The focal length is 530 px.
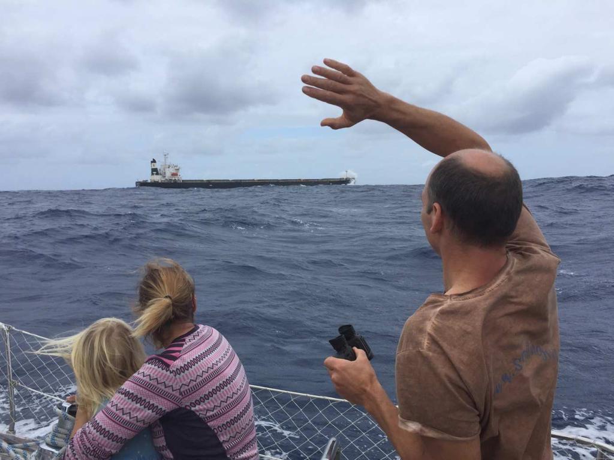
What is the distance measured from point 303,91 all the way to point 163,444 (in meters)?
1.55

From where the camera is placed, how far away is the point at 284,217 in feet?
79.7

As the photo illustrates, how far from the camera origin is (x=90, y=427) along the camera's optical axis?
2.13 meters

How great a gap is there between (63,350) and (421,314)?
1886mm

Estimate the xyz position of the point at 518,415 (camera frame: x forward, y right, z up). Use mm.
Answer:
(1356, 542, -476)

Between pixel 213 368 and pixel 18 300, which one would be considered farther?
pixel 18 300

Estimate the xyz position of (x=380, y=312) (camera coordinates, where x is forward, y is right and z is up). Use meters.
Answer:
(8.80, 1.22, -1.37)

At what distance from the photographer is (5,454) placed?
3.32m

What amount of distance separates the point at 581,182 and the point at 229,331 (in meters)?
39.9

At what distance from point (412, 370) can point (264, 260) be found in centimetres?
1236

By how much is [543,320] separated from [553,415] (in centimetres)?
445

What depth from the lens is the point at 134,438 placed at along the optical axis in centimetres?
219

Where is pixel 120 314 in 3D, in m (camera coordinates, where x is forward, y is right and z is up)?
(8.38, -2.94, -1.34)

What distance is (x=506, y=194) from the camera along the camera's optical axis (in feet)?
4.50

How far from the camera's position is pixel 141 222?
20.4m

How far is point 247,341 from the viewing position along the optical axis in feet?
24.1

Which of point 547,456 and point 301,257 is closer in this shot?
point 547,456

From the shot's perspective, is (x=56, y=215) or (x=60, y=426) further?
(x=56, y=215)

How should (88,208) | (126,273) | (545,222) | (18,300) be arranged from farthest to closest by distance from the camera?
(88,208) → (545,222) → (126,273) → (18,300)

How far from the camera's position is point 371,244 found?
634 inches

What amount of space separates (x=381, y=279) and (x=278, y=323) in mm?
3880

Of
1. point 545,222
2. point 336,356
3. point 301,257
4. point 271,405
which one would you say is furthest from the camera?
point 545,222

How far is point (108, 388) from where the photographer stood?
7.73 ft
